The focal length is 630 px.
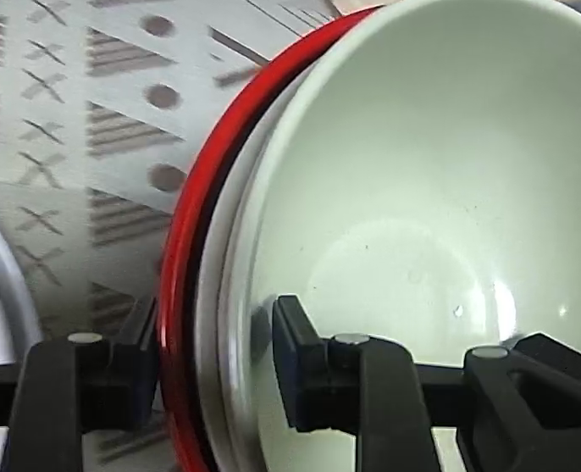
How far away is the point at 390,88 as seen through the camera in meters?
0.150

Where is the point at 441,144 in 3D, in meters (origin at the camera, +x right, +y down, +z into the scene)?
(0.042, -0.024, 0.170)

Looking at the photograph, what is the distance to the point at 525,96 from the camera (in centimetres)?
16.1

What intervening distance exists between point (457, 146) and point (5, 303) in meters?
0.151

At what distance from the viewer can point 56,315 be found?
0.238 metres

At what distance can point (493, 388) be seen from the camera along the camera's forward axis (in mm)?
87

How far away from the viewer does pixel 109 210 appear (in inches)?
10.38

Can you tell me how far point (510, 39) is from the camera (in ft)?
0.478

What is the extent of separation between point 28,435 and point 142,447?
17.8 cm

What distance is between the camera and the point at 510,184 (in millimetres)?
180

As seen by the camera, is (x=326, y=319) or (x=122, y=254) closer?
(x=326, y=319)

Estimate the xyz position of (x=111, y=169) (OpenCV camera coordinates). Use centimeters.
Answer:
(-7.9, -2.9, 27.1)

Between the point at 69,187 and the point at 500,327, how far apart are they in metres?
0.181

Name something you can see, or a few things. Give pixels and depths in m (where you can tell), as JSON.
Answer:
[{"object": "red-rimmed bowl", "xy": [182, 240]}, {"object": "pale green bowl", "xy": [483, 206], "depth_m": 0.183}]

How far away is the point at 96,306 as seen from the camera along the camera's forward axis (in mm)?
247

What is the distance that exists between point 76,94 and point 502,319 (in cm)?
20.7

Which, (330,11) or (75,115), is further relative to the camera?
(330,11)
